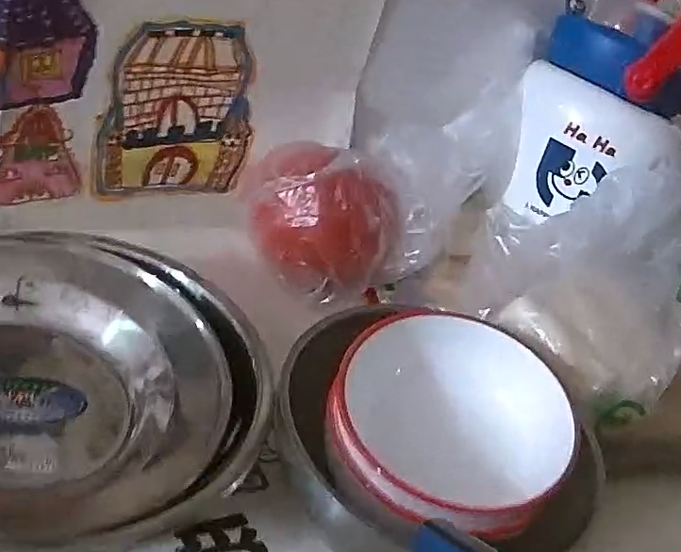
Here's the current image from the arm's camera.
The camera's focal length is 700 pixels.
### Please report the distance between the lens and the white bowls at (456, 415). (Unit: mm)
256 millimeters from the camera.

### Identify whichever of the steel plates at (31, 387) and the point at (562, 11) lies farther from the camera.
My answer is the point at (562, 11).

### Who's closer to the camera, the steel bowl at (300, 425) or the point at (524, 63)?
Going with the steel bowl at (300, 425).

### How far from the steel bowl at (300, 425) is the white bowls at (456, 415)? (Unit: mm)
About 65 millimeters, straight-line.

### camera to the point at (375, 310) distance pls
(Unit: mm)
281 millimeters, roughly.

### The point at (552, 463) is how far from the camera? (Unit: mm)
Estimated at 228 millimeters.

### I'm trying to figure out if the point at (229, 550) or the point at (372, 175) is closer to the camera. Which?
The point at (229, 550).

### Guess how far the point at (358, 362) is from the lens. (Unit: mm)
The point at (358, 362) sits about 245 millimeters away.

